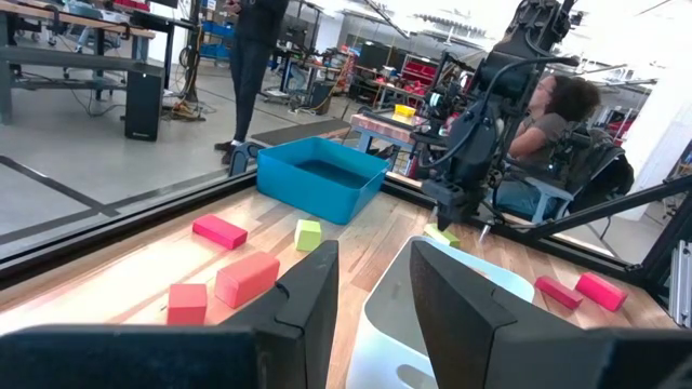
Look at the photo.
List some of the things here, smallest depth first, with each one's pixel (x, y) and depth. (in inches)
- white plastic bin: [389, 351], 9.4 in
- red block: [186, 303], 11.2 in
- red block: [243, 280], 13.2 in
- red block: [214, 228], 17.0 in
- yellow-green block: [307, 236], 18.2 in
- blue plastic bin: [325, 179], 21.2 in
- red block: [548, 285], 21.3 in
- red block: [595, 287], 22.0 in
- black backpack: [603, 170], 72.2 in
- black computer tower: [144, 92], 113.0 in

